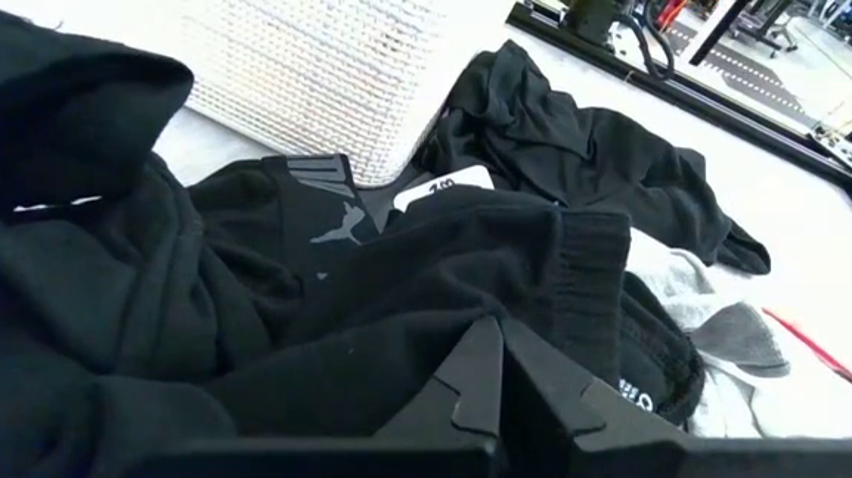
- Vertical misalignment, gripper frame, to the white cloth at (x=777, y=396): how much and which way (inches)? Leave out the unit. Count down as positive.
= +1.9
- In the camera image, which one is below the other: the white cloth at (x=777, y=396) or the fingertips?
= the white cloth at (x=777, y=396)
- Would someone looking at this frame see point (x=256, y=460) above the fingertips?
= no
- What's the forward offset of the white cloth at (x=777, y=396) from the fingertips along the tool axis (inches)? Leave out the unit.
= 1.9
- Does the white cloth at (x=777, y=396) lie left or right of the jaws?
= right
